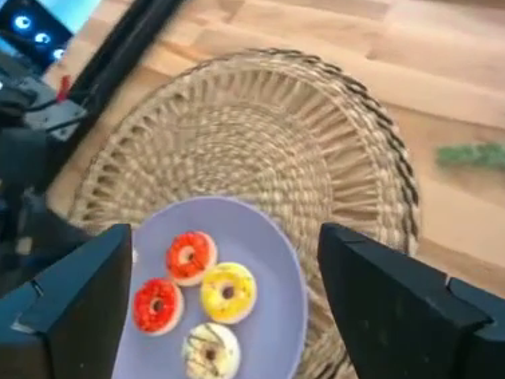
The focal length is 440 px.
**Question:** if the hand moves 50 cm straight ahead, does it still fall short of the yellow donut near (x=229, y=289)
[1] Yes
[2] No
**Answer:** 2

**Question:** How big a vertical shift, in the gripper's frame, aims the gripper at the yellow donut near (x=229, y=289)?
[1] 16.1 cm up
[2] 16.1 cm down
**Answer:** 2

